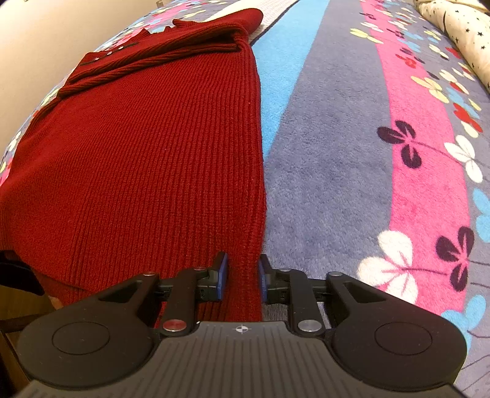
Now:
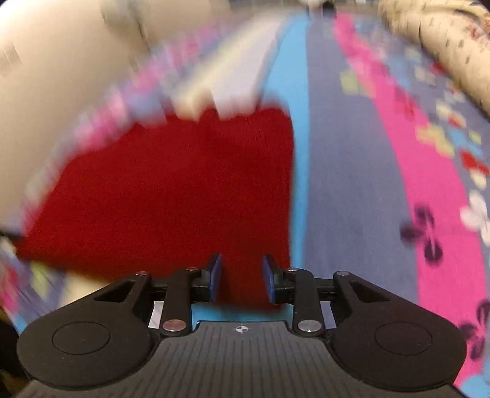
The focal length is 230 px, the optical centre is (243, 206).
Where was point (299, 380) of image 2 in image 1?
on the gripper
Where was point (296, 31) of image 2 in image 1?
out of view
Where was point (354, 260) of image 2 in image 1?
[327, 138]
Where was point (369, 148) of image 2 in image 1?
[361, 70]
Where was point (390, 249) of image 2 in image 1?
[365, 140]
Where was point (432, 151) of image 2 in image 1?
[426, 91]
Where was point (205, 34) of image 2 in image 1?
out of view
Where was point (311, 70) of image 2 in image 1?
[326, 16]
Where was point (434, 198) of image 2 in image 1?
[419, 120]
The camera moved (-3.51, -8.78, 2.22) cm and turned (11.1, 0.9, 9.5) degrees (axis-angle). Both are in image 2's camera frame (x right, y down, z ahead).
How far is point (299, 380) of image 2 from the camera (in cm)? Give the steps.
Match in image 1: it moves with the camera, so can't triangulate
Depth ≈ 3.7 cm
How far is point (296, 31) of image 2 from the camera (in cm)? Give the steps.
Match in image 1: out of view, so can't triangulate
Depth ≈ 71.6 cm
